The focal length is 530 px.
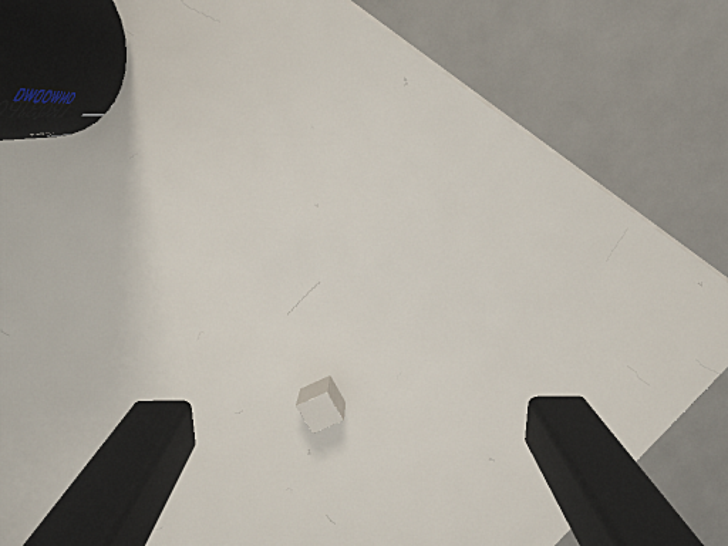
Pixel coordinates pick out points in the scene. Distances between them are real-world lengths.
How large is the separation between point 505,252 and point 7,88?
19.4 cm

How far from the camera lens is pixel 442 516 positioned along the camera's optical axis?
0.927 feet

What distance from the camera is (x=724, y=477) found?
1120mm

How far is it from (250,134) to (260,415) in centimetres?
13.7

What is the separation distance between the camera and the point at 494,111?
22.4 cm

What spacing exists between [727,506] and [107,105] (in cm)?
140.1

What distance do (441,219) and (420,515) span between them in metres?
0.159

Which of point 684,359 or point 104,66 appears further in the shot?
point 684,359

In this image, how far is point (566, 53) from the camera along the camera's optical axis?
89.4 centimetres

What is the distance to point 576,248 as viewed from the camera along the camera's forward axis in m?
0.240

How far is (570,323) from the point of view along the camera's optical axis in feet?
0.821

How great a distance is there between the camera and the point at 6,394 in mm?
267

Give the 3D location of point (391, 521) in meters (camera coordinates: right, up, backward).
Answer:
(0.015, -0.133, -0.284)

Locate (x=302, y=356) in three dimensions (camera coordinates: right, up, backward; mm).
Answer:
(-30, -40, -258)

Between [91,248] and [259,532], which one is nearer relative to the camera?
[91,248]

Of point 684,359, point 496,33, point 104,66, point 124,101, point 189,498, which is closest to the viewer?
point 104,66

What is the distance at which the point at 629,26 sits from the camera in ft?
2.887
